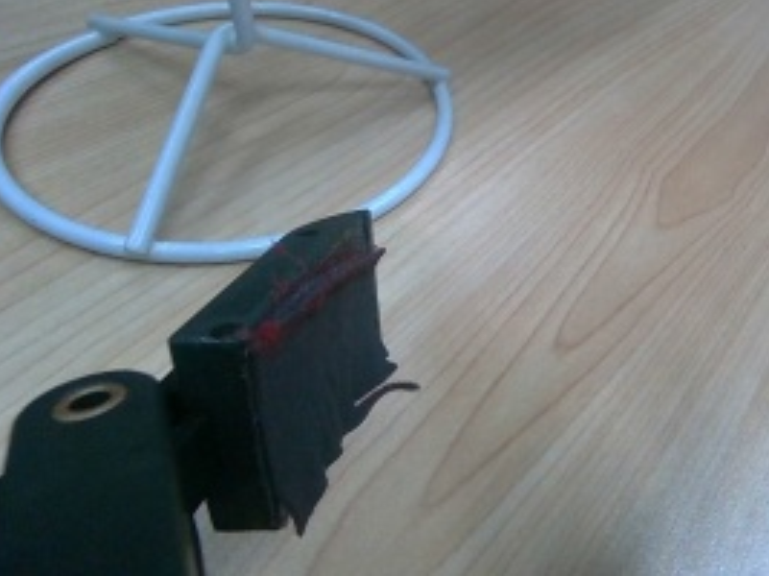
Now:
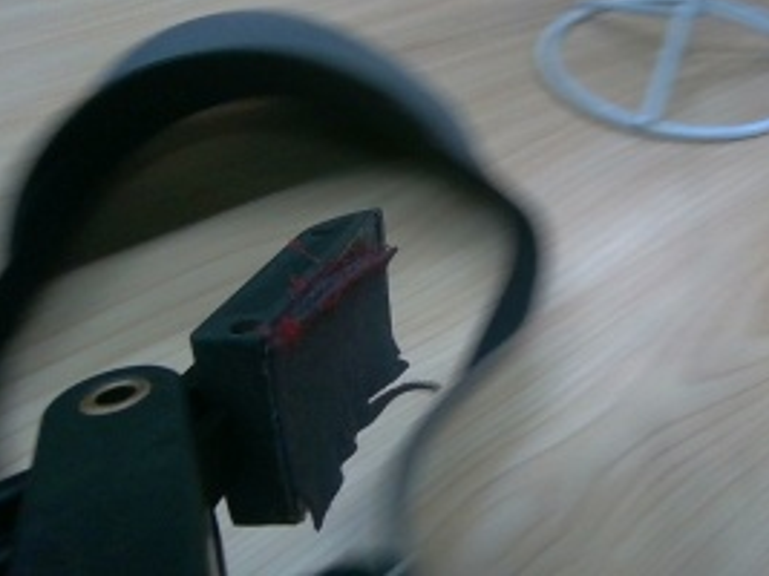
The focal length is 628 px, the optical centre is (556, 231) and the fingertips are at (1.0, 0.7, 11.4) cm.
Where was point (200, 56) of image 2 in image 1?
out of view
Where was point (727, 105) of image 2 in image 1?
[306, 183]
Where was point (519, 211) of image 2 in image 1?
out of view
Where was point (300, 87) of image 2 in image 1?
out of view
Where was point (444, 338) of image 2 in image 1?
out of view
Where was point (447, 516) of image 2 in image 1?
out of view
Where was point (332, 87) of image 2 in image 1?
out of view
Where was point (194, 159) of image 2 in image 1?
out of view
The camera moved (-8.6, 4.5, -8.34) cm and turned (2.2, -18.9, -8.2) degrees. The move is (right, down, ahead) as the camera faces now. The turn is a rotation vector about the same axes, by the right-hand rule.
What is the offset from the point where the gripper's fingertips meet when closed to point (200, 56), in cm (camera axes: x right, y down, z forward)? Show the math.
Match in image 1: out of view, so can't triangulate
Depth ~ 17.4 cm
Right of the camera = (x - centre x) * depth / focal length = (200 - 556) * 17.4 / 628 = -9.9 cm
Down from the camera = (y - centre y) * depth / focal length = (56 - 231) * 17.4 / 628 = -4.8 cm
From the fingertips = (right, down, depth) - fingertips = (-9.9, -4.8, 17.4) - (1.0, 0.7, 11.4) = (-10.9, -5.5, 6.0) cm
Between the fingers? no
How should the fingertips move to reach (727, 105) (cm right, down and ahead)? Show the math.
Match in image 1: (306, 183)
Lens distortion: small
Without the rotation = (306, 183) rotated by (-2.2, 18.9, 8.2) degrees = (532, 191)
Shift in x = 532 - 727 = -195 px
Pixels from centre = 532 - 556 = -24 px
Depth = (focal length * move right - pixels from centre * move ahead) / shift = (628 * (-8.6) - (-24) * (-8.34)) / (-195) = (-5400.8 - 200.16) / (-195) = -5600.96 / (-195) = 28.7 cm
Right of the camera = (x - centre x) * depth / focal length = (727 - 556) * 28.7 / 628 = 7.8 cm
Down from the camera = (y - centre y) * depth / focal length = (105 - 231) * 28.7 / 628 = -5.8 cm
From the fingertips = (right, down, depth) - fingertips = (7.8, -5.8, 28.7) - (1.0, 0.7, 11.4) = (6.8, -6.5, 17.3) cm
Between the fingers? no
